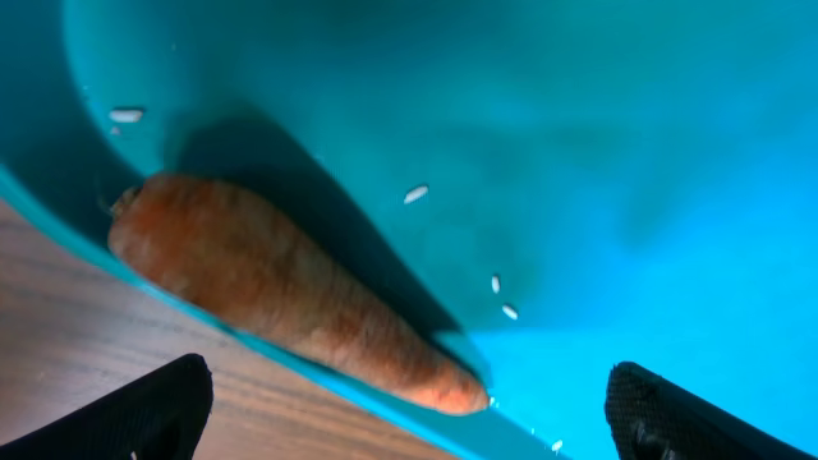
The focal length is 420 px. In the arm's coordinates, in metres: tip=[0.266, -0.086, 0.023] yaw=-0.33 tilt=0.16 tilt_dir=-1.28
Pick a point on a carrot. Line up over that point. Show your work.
Carrot: at (200, 235)
Going straight down, the gripper lands at: (398, 304)
Gap right in the picture ≈ -0.040 m
Gap up in the picture ≈ 0.035 m
Picture right, in the arm's axes = (cos(yaw), sin(yaw)) = (cos(-0.33), sin(-0.33)) = (0.946, -0.324)
Picture up, in the arm's axes = (-sin(yaw), cos(yaw)) = (0.324, 0.946)
Move = gap right * picture right + gap up * picture up = -0.040 * (0.946, -0.324) + 0.035 * (0.324, 0.946) = (-0.026, 0.046) m
Goal = tip + move = (0.266, -0.086) + (-0.026, 0.046) = (0.240, -0.040) m
Length of the move = sqrt((-0.026)^2 + 0.046^2) = 0.053 m
Lined up to begin with (within 0.02 m)? 0.053 >= 0.02, so no
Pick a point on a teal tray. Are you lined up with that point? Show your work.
Teal tray: at (601, 123)
Going straight down, the gripper lands at: (398, 304)
Gap right in the picture ≈ 0.047 m
Gap up in the picture ≈ 0.049 m
Picture right, in the arm's axes = (cos(yaw), sin(yaw)) = (cos(-0.33), sin(-0.33)) = (0.946, -0.324)
Picture up, in the arm's axes = (-sin(yaw), cos(yaw)) = (0.324, 0.946)
Move = gap right * picture right + gap up * picture up = 0.047 * (0.946, -0.324) + 0.049 * (0.324, 0.946) = (0.060, 0.031) m
Goal = tip + move = (0.266, -0.086) + (0.060, 0.031) = (0.326, -0.055) m
Length of the move = sqrt(0.060^2 + 0.031^2) = 0.068 m
Lined up (within 0.02 m)? 0.068 >= 0.02, so no
